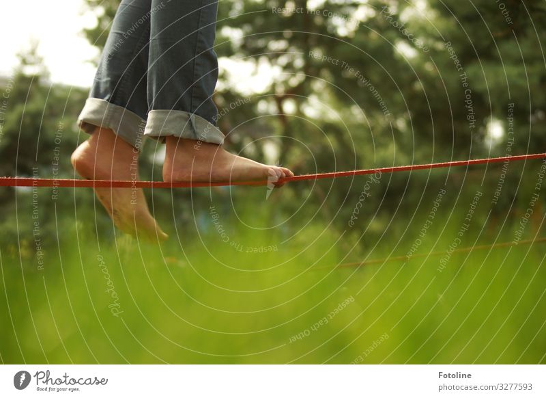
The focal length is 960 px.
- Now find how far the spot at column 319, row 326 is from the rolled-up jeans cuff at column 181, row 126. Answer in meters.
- Around 0.44 meters, point to point.
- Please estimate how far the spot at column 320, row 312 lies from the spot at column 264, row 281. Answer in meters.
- It comes to 0.12 meters.
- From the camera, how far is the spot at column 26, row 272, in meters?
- Close to 1.87 meters.
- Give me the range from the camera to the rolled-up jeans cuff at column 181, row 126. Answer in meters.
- It's 1.74 meters away.
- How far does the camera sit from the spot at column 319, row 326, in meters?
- Maybe 1.77 meters.
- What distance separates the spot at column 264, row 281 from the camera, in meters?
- The camera is 1.81 meters from the spot at column 264, row 281.
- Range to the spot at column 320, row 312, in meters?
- Its depth is about 1.78 meters.
